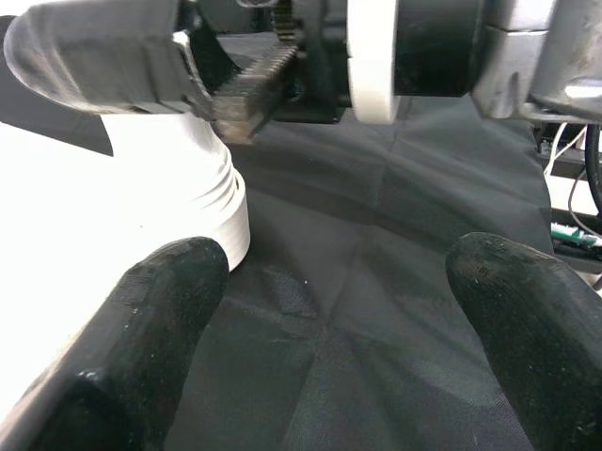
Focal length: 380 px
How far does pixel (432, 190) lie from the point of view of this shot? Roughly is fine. It's 25 cm away.
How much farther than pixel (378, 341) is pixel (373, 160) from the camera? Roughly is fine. 9 cm more distance.
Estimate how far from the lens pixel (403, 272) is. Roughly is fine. Maybe 20 cm.
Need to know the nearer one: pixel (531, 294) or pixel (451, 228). Going with pixel (531, 294).
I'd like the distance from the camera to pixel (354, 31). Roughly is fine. That's 8 cm.
